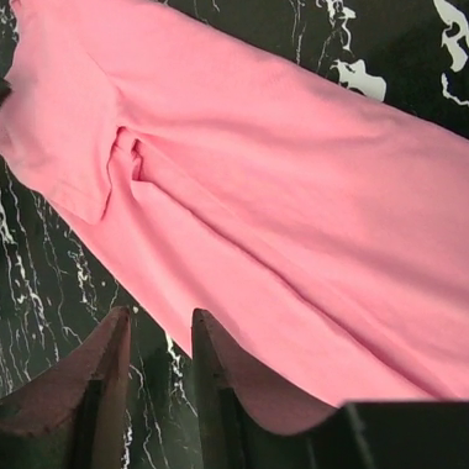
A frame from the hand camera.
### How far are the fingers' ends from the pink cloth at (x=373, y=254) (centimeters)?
The fingertips are 18.5 cm from the pink cloth.

